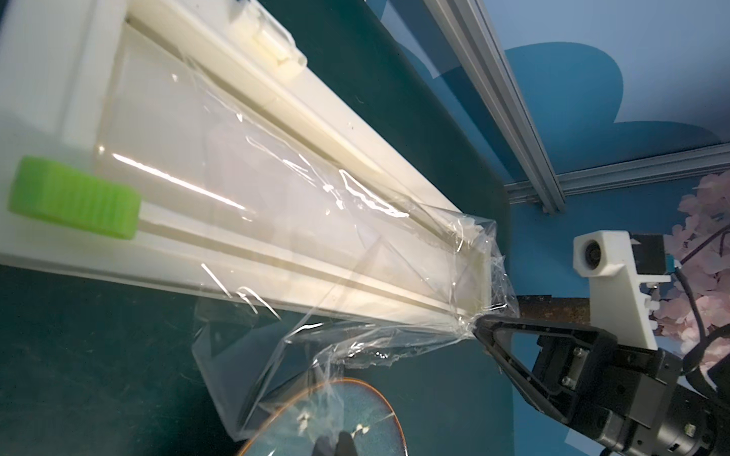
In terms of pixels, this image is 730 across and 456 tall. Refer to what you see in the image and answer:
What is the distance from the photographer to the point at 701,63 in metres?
0.41

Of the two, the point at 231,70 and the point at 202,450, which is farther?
the point at 202,450

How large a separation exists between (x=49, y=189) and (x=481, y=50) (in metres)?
0.34

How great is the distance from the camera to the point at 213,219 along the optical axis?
0.15 m

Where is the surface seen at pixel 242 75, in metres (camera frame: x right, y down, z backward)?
(-0.053, -0.060, -0.141)

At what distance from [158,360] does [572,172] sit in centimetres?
72.6

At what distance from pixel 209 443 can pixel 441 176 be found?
35.2 centimetres

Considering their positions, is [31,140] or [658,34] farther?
[658,34]

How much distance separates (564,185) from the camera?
68.3cm

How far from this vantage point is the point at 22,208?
0.267 ft

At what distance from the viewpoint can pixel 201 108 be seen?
5.26 inches

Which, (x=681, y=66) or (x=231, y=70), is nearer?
(x=231, y=70)

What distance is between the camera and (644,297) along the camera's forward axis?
0.807 ft

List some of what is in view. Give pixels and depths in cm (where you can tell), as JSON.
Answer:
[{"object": "plastic wrap", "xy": [327, 339]}, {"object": "green slider", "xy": [75, 196], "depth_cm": 8.6}]

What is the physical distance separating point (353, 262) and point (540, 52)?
0.34 metres

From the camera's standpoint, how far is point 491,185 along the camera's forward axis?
23.66 inches

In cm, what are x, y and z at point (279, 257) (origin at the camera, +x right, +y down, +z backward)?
(-4.3, 1.4, -16.5)

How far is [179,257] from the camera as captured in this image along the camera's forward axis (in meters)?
0.13
